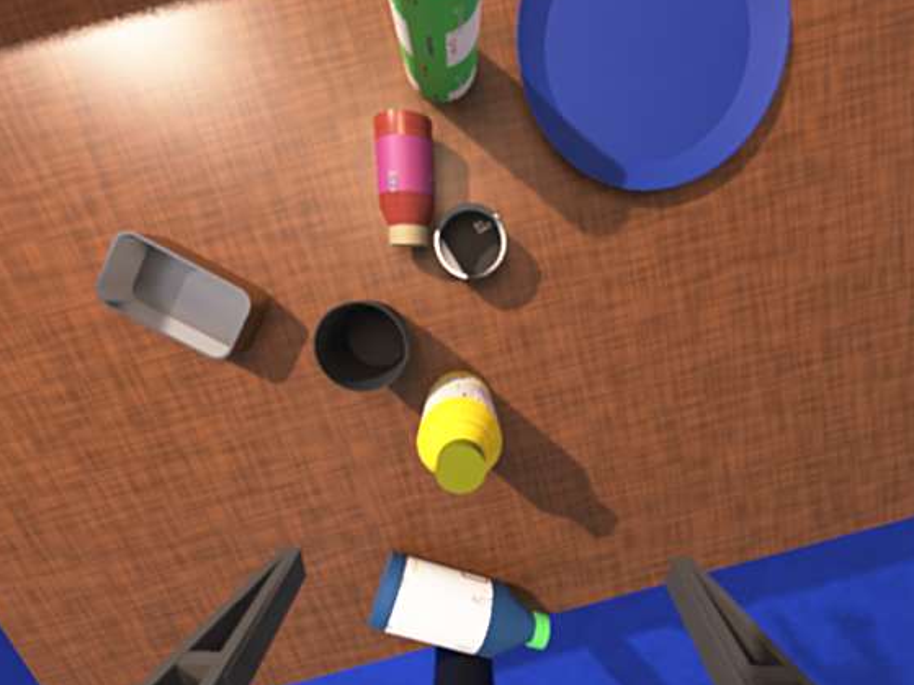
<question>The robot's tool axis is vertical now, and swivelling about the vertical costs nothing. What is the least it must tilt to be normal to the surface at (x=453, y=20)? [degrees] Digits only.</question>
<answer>90</answer>
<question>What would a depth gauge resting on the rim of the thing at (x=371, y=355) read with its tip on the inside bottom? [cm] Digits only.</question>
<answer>6.7</answer>
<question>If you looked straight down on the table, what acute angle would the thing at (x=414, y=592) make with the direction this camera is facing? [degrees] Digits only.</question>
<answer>70</answer>
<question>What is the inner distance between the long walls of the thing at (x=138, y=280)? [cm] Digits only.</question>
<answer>5.6</answer>
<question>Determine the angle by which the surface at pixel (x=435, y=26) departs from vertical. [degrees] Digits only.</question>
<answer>0</answer>
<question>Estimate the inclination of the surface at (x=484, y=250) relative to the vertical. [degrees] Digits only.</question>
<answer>90</answer>
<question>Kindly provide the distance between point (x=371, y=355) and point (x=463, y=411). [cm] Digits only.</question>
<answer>12.8</answer>
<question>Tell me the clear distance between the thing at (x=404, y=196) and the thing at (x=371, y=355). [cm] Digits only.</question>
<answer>4.5</answer>
